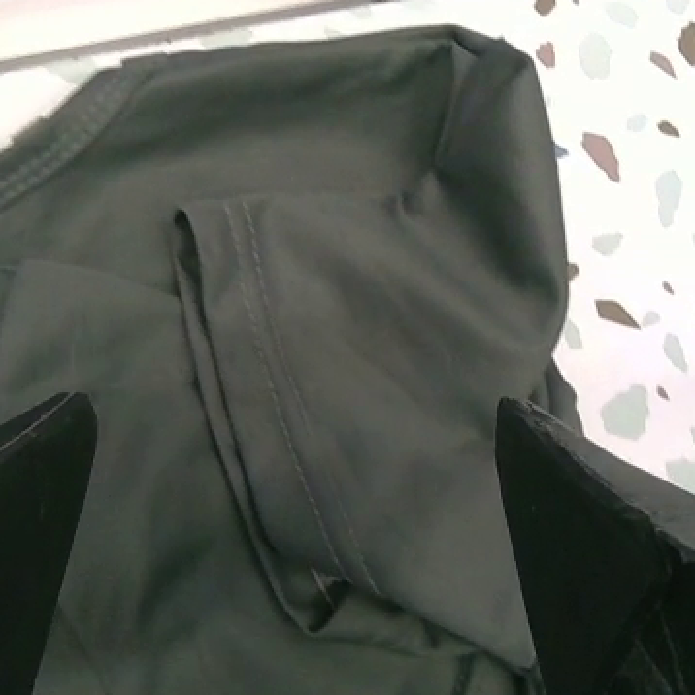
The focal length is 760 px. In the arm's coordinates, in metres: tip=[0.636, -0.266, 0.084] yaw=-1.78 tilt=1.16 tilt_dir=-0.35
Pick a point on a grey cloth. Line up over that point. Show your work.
Grey cloth: at (286, 253)
Going straight down, the gripper lands at: (236, 440)
Gap right in the picture ≈ 0.011 m
Gap up in the picture ≈ 0.050 m
Picture right, in the arm's axes = (cos(yaw), sin(yaw)) = (cos(-1.78), sin(-1.78)) = (-0.208, -0.978)
Picture up, in the arm's axes = (-sin(yaw), cos(yaw)) = (0.978, -0.208)
Move = gap right × picture right + gap up × picture up = 0.011 × (-0.208, -0.978) + 0.050 × (0.978, -0.208) = (0.047, -0.021) m
Goal = tip + move = (0.636, -0.266) + (0.047, -0.021) = (0.683, -0.287) m
Length of the move = √(0.047² + (-0.021)²) = 0.051 m
Already lined up (within 0.02 m)? 0.051 ≥ 0.02, so no
